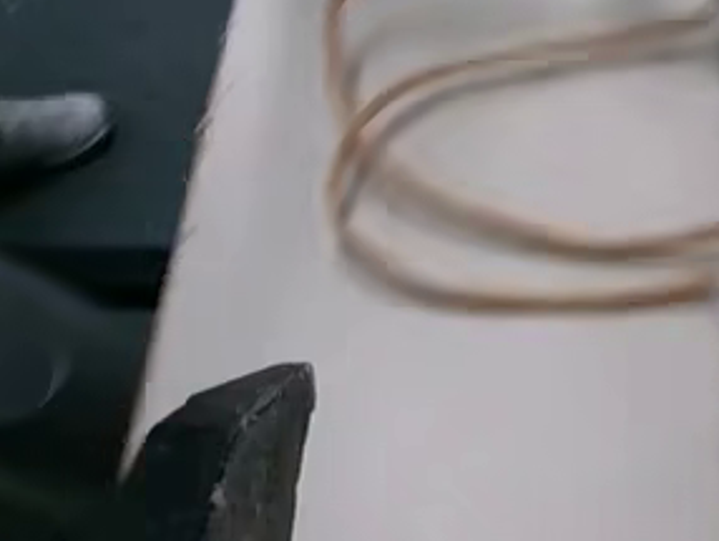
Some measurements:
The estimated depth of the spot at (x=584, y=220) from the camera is 21.4 cm.
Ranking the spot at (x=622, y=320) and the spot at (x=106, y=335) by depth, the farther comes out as the spot at (x=106, y=335).
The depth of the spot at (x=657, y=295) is 20.1 cm.
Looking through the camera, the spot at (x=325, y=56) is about 24.9 cm away.
